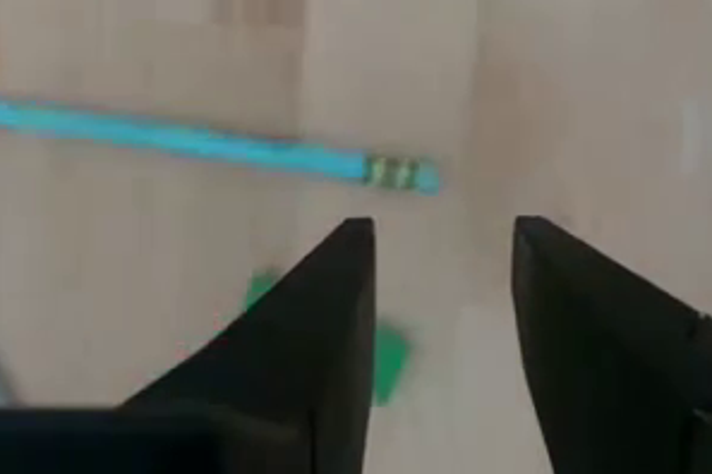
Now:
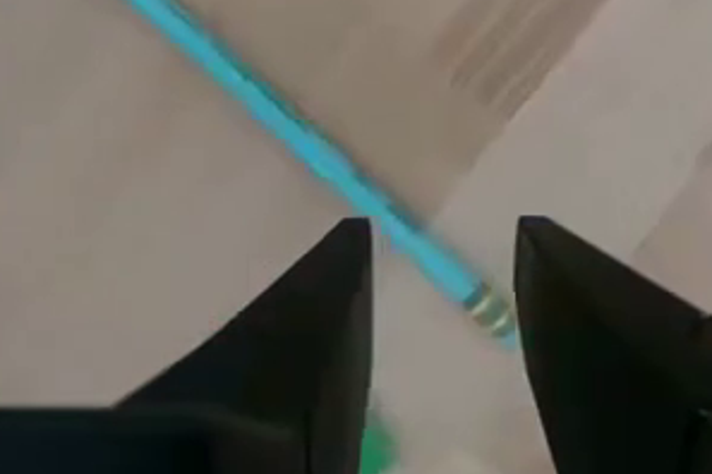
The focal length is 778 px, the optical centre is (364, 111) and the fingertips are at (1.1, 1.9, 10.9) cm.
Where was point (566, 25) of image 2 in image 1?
out of view
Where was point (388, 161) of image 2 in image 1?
[240, 112]
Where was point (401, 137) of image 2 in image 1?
[236, 88]
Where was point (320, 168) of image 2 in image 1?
[192, 149]
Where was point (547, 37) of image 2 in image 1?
out of view
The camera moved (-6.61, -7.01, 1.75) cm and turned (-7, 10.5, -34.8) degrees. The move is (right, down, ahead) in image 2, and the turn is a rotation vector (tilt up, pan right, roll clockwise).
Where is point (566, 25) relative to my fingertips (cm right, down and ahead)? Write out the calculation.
In image 1: out of view, so can't triangulate
Estimated depth ≈ 19.3 cm
Right of the camera = (x - centre x) · depth / focal length = (566 - 364) · 19.3 / 778 = 5.0 cm
Down from the camera = (y - centre y) · depth / focal length = (25 - 111) · 19.3 / 778 = -2.1 cm
From the fingertips = (right, down, depth) - fingertips = (5.0, -2.1, 19.3) - (1.1, 1.9, 10.9) = (3.9, -4.0, 8.4) cm
Between the fingers? no
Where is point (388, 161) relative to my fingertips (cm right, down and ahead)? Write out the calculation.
In image 1: (240, 112)
Lens distortion: small
With the camera's turn undone = (240, 112) rotated by (7, -10.5, 34.8) degrees = (146, -99)
Disparity in y = -99 - 161 = -260 px
Pixels from centre = -99 - 111 = -210 px
Depth = (focal length · move down - pixels from centre · move ahead) / disparity = (778 · (-7.01) - (-210) · 1.75) / (-260) = (-5453.78 - (-367.5)) / (-260) = -5086.28 / (-260) = 19.6 cm
Right of the camera = (x - centre x) · depth / focal length = (388 - 364) · 19.6 / 778 = 0.6 cm
Down from the camera = (y - centre y) · depth / focal length = (161 - 111) · 19.6 / 778 = 1.3 cm
From the fingertips = (right, down, depth) - fingertips = (0.6, 1.3, 19.6) - (1.1, 1.9, 10.9) = (-0.5, -0.6, 8.7) cm
Between the fingers? no
